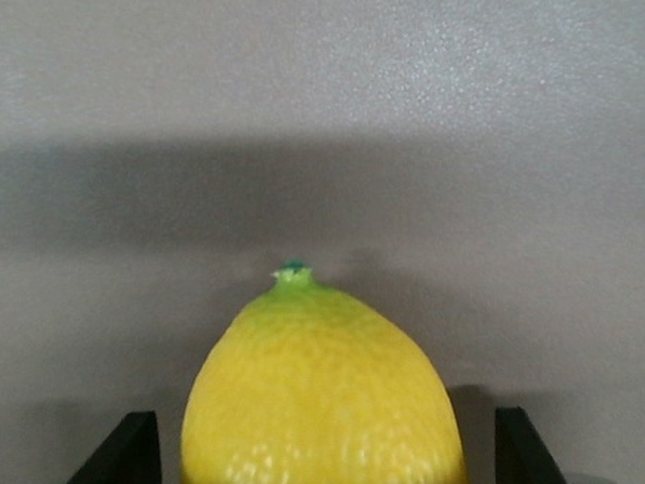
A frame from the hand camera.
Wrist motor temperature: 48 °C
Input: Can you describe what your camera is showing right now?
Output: A yellow fruit that looks like a lemon, with a greenish stem end, sits between two black gripper fingertips against a plain grey surface.
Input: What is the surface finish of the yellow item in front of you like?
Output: Shiny and slightly dimpled
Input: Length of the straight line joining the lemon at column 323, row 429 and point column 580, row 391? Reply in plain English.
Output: roughly 8.5 cm
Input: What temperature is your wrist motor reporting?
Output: The wrist motor is at 48 °C.
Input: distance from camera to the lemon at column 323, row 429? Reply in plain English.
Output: It's roughly 10.9 cm from the lens.
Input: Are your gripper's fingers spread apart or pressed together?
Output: Spread apart
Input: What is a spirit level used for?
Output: A spirit level is used to check whether a surface is perfectly horizontal or vertical.
